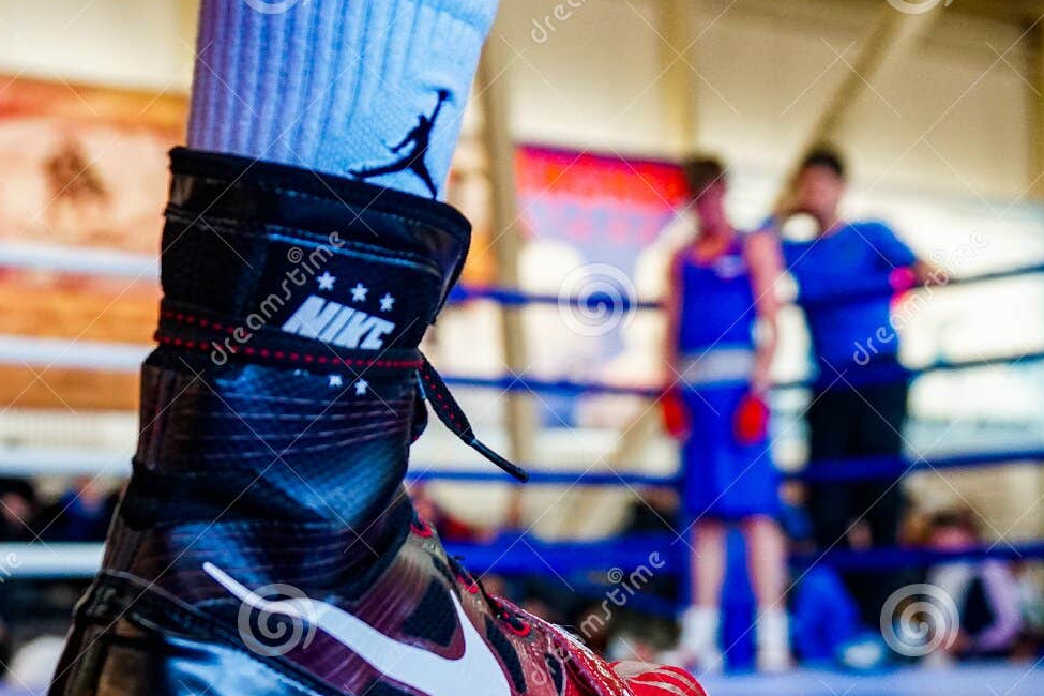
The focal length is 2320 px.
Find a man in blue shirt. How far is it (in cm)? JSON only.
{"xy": [853, 363], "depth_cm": 400.5}
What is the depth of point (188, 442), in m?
1.482
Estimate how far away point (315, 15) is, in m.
1.480
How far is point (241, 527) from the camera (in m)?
1.477
